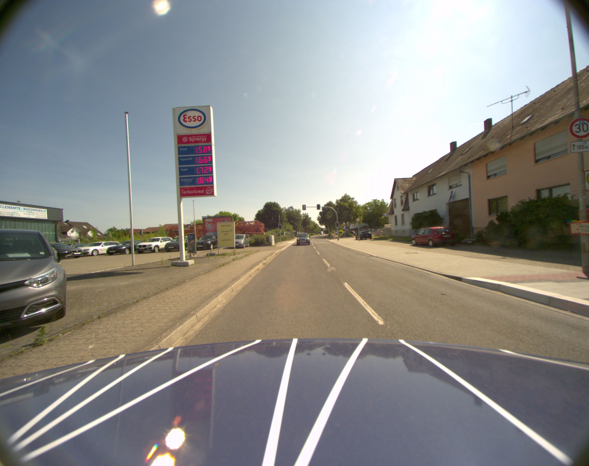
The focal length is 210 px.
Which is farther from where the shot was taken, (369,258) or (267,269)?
(369,258)

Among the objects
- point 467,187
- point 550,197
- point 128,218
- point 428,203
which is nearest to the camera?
point 128,218

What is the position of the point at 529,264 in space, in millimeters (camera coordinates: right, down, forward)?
(9093, 1130, 8051)

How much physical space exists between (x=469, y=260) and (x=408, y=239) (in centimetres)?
1774

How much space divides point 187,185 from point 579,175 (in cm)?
1930

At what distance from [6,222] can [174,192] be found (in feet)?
73.5

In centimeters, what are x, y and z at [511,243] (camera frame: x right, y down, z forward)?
(1300, 50, 1247)

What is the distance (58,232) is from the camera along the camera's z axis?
22939mm

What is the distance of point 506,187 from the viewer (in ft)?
47.9

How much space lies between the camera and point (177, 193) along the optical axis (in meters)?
9.38

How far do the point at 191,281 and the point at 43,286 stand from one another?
388 centimetres

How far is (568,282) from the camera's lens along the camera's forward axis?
219 inches

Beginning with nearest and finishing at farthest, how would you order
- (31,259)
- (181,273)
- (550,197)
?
(31,259) < (181,273) < (550,197)

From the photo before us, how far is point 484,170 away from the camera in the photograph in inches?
652

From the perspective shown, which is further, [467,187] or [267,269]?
[467,187]

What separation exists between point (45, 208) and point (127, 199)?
22324mm

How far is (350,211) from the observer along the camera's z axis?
57630 millimetres

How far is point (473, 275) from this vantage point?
6978 millimetres

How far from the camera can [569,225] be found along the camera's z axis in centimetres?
954

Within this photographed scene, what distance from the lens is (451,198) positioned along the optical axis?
68.4 feet

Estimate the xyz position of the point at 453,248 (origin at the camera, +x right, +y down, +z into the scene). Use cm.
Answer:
(1113, 92, 1455)

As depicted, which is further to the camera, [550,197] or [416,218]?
[416,218]

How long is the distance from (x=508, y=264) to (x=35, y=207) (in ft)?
121
